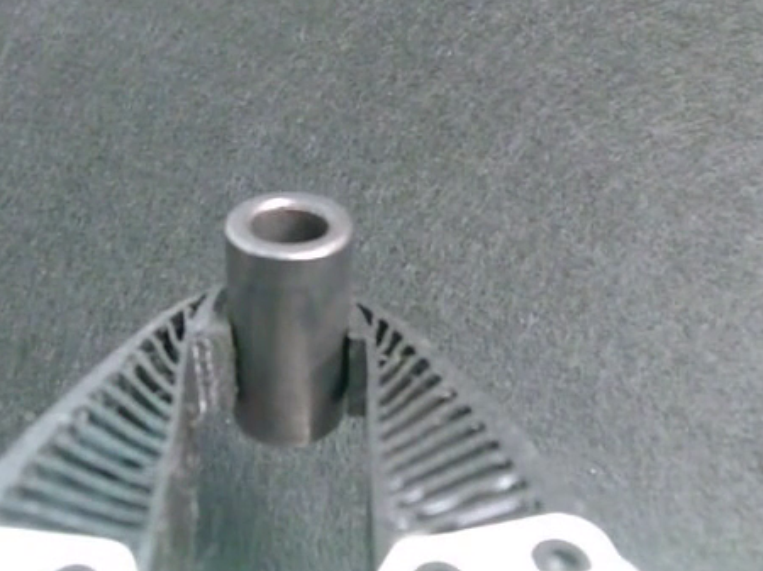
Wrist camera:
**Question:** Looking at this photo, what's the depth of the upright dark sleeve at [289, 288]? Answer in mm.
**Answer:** 112mm

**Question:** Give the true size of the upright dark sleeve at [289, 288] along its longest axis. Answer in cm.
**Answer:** 4.2cm

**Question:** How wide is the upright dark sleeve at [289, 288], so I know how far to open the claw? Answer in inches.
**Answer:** 0.7in

